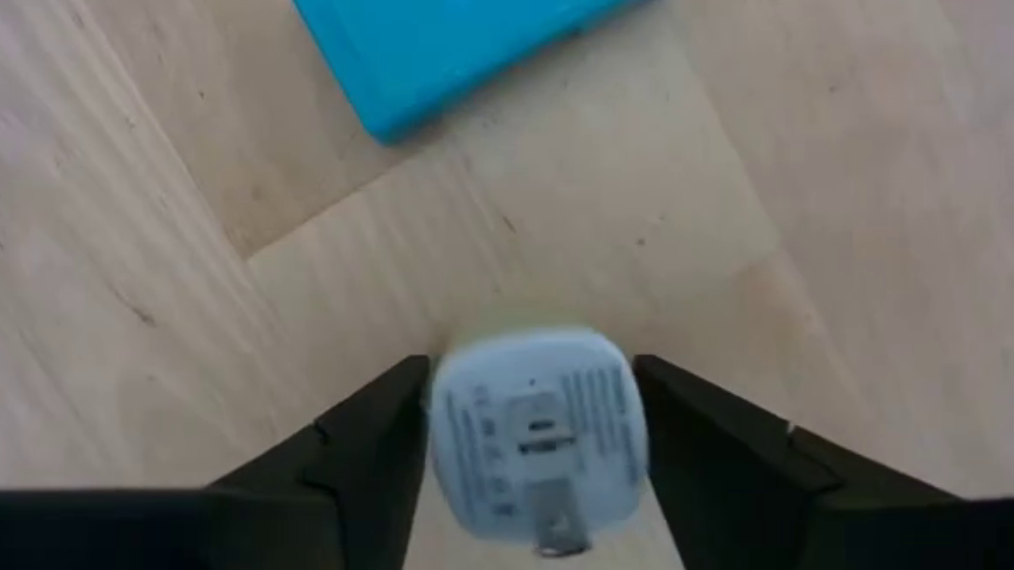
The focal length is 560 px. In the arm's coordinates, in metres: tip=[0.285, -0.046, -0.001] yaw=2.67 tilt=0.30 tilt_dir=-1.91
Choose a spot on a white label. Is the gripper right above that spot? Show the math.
White label: pixel (537, 448)
Spot straight below the gripper: (531, 376)
Gap right in the picture ≈ -0.001 m
Gap up in the picture ≈ -0.003 m
Picture right, in the arm's axes = (cos(yaw), sin(yaw)) = (cos(2.67), sin(2.67)) = (-0.891, 0.454)
Picture up, in the arm's axes = (-sin(yaw), cos(yaw)) = (-0.454, -0.891)
Move = gap right * picture right + gap up * picture up = -0.001 * (-0.891, 0.454) + (-0.003) * (-0.454, -0.891) = (0.002, 0.002) m
New position = tip + move = (0.285, -0.046) + (0.002, 0.002) = (0.287, -0.044) m
Length of the move = sqrt(0.002^2 + 0.002^2) = 0.003 m
Lined up (within 0.02 m)? 0.003 < 0.02, so yes
